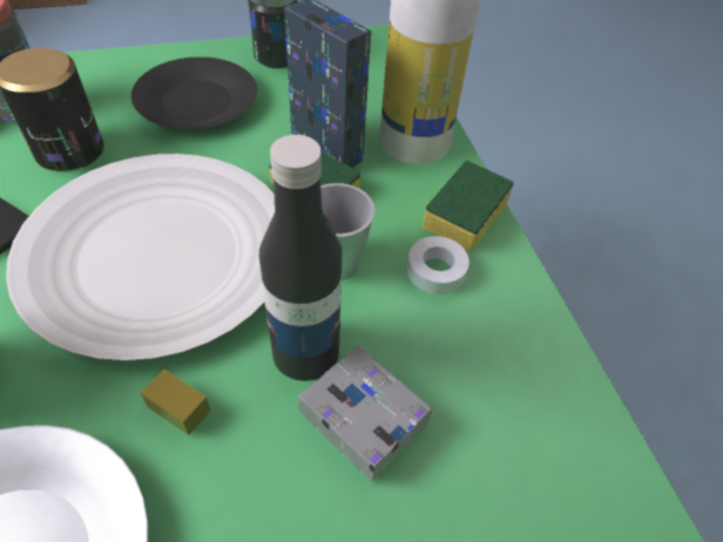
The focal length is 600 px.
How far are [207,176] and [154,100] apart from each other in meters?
0.165

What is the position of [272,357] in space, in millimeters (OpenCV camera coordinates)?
(-78, 76, 527)

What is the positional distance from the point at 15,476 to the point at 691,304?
140.3 centimetres

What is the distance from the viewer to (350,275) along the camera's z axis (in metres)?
0.589

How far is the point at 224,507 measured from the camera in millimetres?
451

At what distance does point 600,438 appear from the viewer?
498 millimetres

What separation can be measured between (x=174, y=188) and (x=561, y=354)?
433 millimetres

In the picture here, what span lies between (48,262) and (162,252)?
4.02 inches

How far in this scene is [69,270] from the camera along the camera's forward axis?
22.69 inches

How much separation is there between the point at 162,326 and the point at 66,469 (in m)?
0.138

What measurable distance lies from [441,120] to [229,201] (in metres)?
0.249

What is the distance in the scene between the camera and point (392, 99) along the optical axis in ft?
2.149

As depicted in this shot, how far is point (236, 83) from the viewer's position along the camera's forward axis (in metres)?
0.769

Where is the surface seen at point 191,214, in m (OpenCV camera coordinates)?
(-0.178, -0.060, 0.632)

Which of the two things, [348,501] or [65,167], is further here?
[65,167]

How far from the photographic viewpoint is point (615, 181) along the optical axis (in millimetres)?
1652

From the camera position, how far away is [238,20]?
2078mm

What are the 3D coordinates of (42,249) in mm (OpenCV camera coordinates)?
(-304, -21, 581)

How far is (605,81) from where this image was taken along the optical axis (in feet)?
6.435
